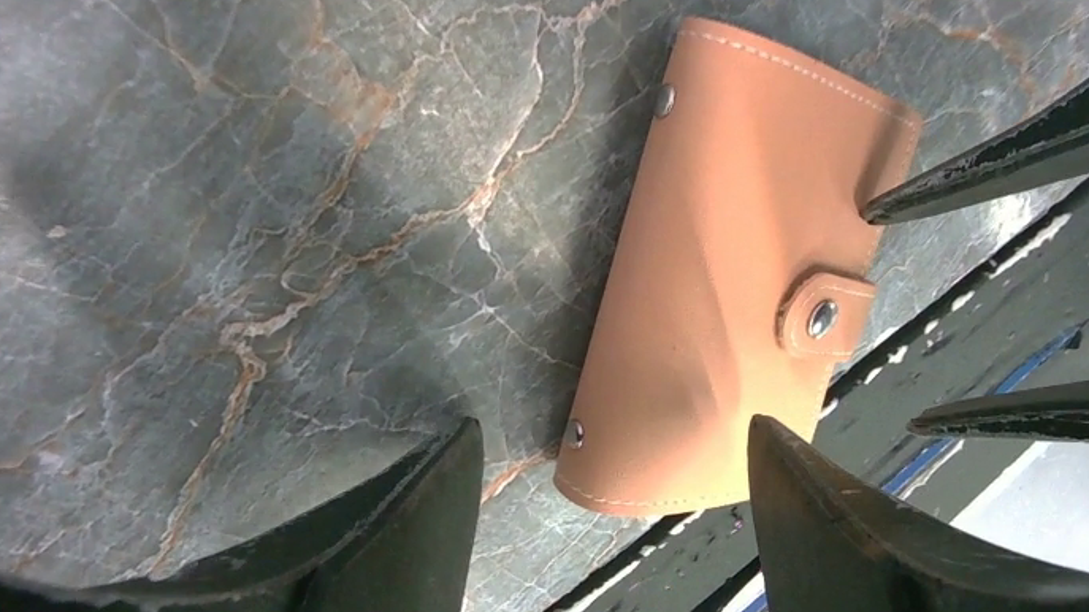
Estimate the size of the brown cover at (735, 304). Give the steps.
Real size ≈ 10.1 cm
Endpoints: (678, 510), (805, 55)
Size in the image = √((805 − 678)² + (510 − 55)²) = 472 px
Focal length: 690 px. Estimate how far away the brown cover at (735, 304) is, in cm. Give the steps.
Distance = focal length × real size ÷ size in the image = 690 × 10.1 ÷ 472 = 14.8 cm
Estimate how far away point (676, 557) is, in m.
0.211
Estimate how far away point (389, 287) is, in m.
0.130
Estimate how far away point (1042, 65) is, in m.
0.211
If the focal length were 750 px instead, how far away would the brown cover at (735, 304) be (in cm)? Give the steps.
Distance = focal length × real size ÷ size in the image = 750 × 10.1 ÷ 472 = 16.0 cm
